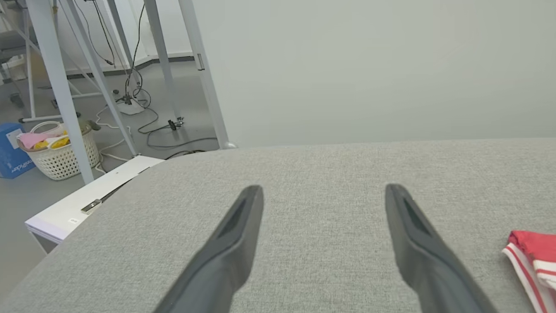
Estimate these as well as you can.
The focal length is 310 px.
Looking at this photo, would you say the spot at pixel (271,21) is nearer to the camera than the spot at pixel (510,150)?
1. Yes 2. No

2

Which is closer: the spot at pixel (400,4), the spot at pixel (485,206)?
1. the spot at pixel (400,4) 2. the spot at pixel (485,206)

2

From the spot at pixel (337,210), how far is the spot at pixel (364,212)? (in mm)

26 mm.

